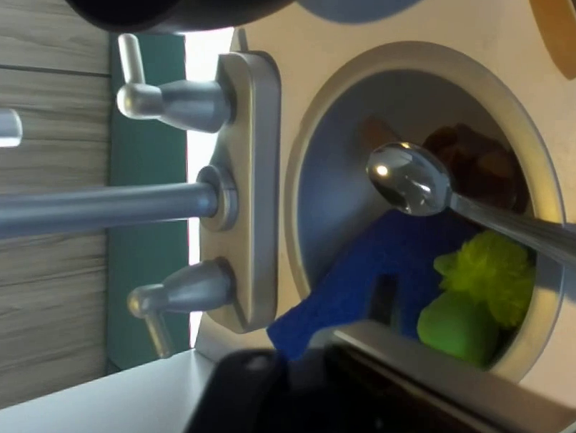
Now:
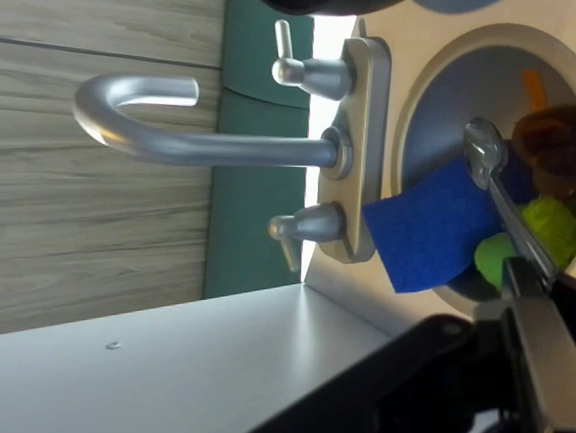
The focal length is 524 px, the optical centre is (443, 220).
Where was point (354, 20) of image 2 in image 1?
[231, 30]
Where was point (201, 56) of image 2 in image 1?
[86, 63]
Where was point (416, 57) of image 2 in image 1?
[308, 80]
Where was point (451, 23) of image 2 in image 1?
[349, 38]
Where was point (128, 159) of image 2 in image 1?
[0, 184]
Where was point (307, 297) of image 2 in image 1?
[199, 366]
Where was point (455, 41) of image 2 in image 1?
[356, 58]
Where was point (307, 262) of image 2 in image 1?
[196, 326]
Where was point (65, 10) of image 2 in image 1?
out of view
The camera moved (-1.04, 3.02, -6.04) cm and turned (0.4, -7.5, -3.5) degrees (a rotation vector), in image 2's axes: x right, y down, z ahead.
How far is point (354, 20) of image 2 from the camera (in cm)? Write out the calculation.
Same point in image 1: (231, 30)
Lens distortion: small
Corrected for the turn = (231, 30) rotated by (-0.4, 7.5, 3.5) degrees = (319, 32)
Shift in x = 319 - 354 = -35 px
Pixels from centre = 319 - 443 = -124 px
Depth = (focal length * move right - pixels from centre * move ahead) / shift = (524 * (-1.04) - (-124) * (-6.04)) / (-35) = (-544.96 - 748.96) / (-35) = -1293.92 / (-35) = 37.0 cm
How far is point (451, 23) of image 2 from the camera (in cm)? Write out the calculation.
Same point in image 1: (349, 38)
Lens distortion: small
Corrected for the turn = (349, 38) rotated by (-0.4, 7.5, 3.5) degrees = (430, 41)
Shift in x = 430 - 451 = -21 px
Pixels from centre = 430 - 443 = -13 px
Depth = (focal length * move right - pixels from centre * move ahead) / shift = (524 * (-1.04) - (-13) * (-6.04)) / (-21) = (-544.96 - 78.52) / (-21) = -623.48 / (-21) = 29.7 cm
